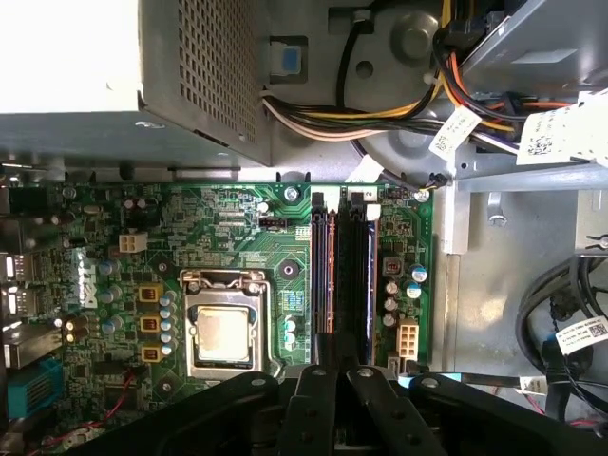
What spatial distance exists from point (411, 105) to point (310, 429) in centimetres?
17.2

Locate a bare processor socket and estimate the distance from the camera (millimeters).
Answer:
(224, 327), 217 millimeters

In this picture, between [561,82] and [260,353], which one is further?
[260,353]

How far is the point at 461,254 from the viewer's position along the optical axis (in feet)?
0.74

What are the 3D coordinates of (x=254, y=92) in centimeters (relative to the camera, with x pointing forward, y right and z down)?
(17.2, -2.3, -6.4)

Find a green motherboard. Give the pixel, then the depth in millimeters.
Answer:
[237, 248], 217 millimeters

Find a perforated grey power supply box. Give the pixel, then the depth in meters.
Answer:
[205, 66], 0.106 meters

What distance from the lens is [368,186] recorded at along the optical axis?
0.21 m

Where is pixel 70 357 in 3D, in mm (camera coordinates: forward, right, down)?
(232, -146, 78)

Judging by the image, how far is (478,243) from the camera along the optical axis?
0.733ft

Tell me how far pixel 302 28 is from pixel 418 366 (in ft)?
0.66

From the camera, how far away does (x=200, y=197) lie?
216 millimetres

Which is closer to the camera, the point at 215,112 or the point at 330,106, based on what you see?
the point at 215,112

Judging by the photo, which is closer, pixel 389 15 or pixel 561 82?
pixel 561 82

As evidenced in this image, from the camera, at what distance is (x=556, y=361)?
203 millimetres

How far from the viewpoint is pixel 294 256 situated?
216 mm

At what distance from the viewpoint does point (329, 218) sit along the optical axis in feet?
0.66

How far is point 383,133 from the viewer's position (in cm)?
21.5

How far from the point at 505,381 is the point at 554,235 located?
3.54 inches

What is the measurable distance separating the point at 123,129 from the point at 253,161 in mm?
92
